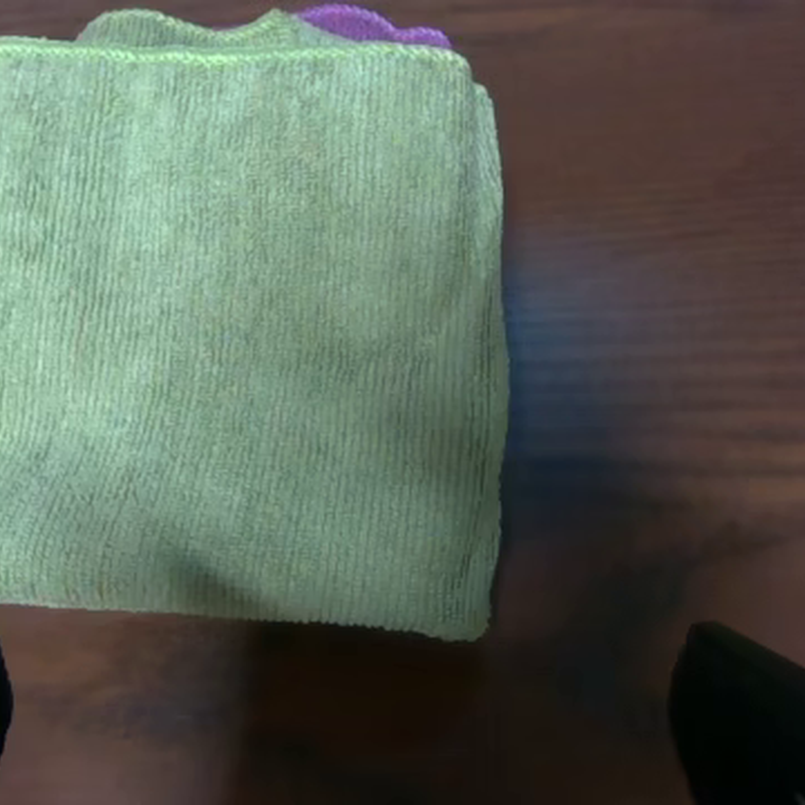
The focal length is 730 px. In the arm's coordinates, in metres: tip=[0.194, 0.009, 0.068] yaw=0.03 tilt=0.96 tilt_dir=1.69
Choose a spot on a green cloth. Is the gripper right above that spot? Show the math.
Green cloth: at (173, 401)
Going straight down, the gripper lands at: (363, 720)
Gap right in the image ≈ -0.037 m
Gap up in the image ≈ 0.060 m
Image right, in the arm's axes = (cos(yaw), sin(yaw)) = (cos(0.03), sin(0.03)) = (1.000, 0.030)
Image up, in the arm's axes = (-sin(yaw), cos(yaw)) = (-0.030, 1.000)
Move = gap right × image right + gap up × image up = -0.037 × (1.000, 0.030) + 0.060 × (-0.030, 1.000) = (-0.039, 0.059) m
Target = tip + move = (0.194, 0.009) + (-0.039, 0.059) = (0.155, 0.068) m
Length of the move = √((-0.039)² + 0.059²) = 0.071 m
Lined up (within 0.02 m)? 0.071 ≥ 0.02, so no
